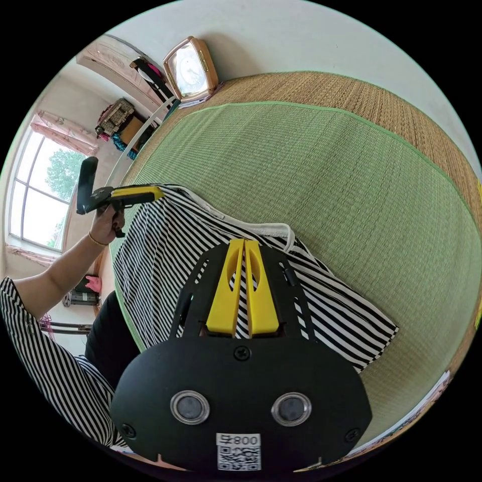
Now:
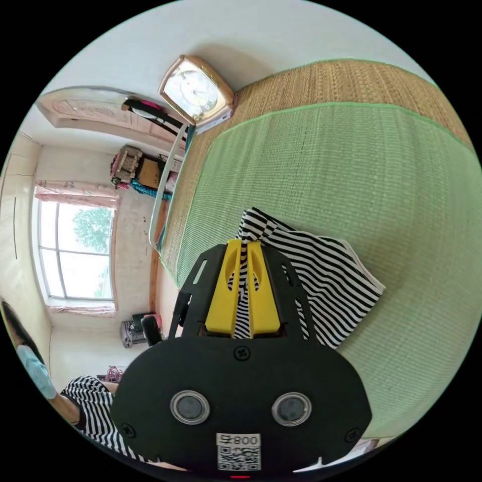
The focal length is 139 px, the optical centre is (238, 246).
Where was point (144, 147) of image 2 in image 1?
[137, 105]
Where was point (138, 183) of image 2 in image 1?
[119, 138]
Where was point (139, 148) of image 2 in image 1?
[133, 105]
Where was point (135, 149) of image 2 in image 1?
[129, 104]
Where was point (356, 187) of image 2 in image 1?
[243, 174]
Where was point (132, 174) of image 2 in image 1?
[116, 128]
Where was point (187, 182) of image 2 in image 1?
[148, 149]
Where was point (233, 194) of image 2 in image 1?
[164, 167]
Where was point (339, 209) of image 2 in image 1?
[218, 193]
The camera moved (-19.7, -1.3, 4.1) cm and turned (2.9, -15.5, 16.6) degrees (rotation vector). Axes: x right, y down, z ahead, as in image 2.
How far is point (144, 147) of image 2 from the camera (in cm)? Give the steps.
In image 1: (137, 105)
Lens distortion: too large to triangulate
Estimated depth ≈ 151.3 cm
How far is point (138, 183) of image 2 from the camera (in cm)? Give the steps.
In image 1: (119, 138)
Lens distortion: too large to triangulate
Estimated depth ≈ 183.4 cm
